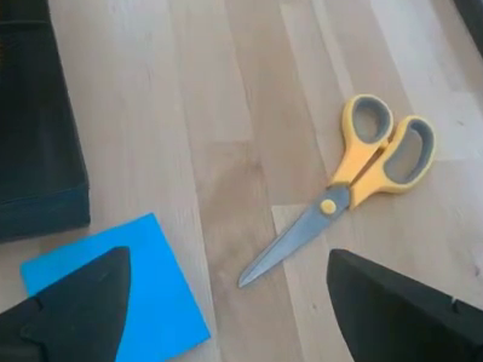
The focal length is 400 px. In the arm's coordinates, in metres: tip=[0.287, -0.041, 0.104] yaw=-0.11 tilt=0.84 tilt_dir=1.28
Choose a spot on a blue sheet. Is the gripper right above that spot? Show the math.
Blue sheet: pixel (165, 328)
Spot straight below the gripper: (173, 338)
Error right in the picture ≈ -0.005 m
Error up in the picture ≈ 0.005 m
Picture right, in the arm's axes = (cos(yaw), sin(yaw)) = (cos(-0.11), sin(-0.11)) = (0.994, -0.110)
Picture up, in the arm's axes = (-sin(yaw), cos(yaw)) = (0.110, 0.994)
Move = error right × picture right + error up × picture up = -0.005 × (0.994, -0.110) + 0.005 × (0.110, 0.994) = (-0.004, 0.006) m
New position = tip + move = (0.287, -0.041) + (-0.004, 0.006) = (0.283, -0.035) m
Distance to move = √((-0.004)² + 0.006²) = 0.007 m
Lined up (within 0.02 m)? 0.007 < 0.02, so yes
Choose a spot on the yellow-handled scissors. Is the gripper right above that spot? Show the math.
Yellow-handled scissors: pixel (369, 174)
Spot straight below the gripper: (173, 338)
Error right in the picture ≈ 0.132 m
Error up in the picture ≈ 0.112 m
Picture right, in the arm's axes = (cos(yaw), sin(yaw)) = (cos(-0.11), sin(-0.11)) = (0.994, -0.110)
Picture up, in the arm's axes = (-sin(yaw), cos(yaw)) = (0.110, 0.994)
Move = error right × picture right + error up × picture up = 0.132 × (0.994, -0.110) + 0.112 × (0.110, 0.994) = (0.144, 0.097) m
New position = tip + move = (0.287, -0.041) + (0.144, 0.097) = (0.431, 0.056) m
Distance to move = √(0.144² + 0.097²) = 0.174 m
Lined up (within 0.02 m)? 0.174 ≥ 0.02, so no
